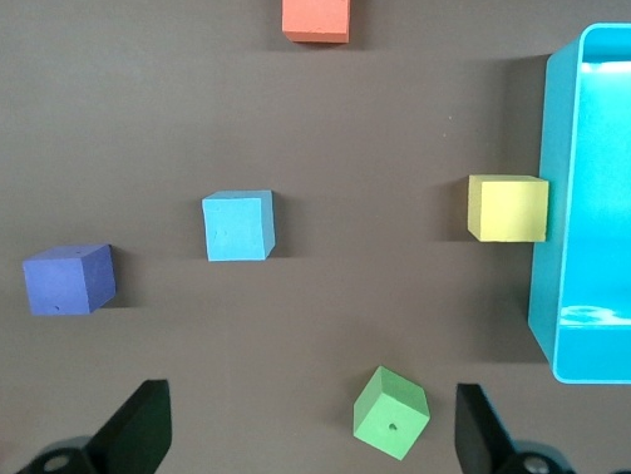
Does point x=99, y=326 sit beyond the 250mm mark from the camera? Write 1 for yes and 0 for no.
1
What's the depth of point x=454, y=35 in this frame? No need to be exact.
477mm
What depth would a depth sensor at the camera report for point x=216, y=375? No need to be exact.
589mm
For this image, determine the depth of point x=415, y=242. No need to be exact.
530mm
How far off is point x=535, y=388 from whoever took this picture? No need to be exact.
555mm
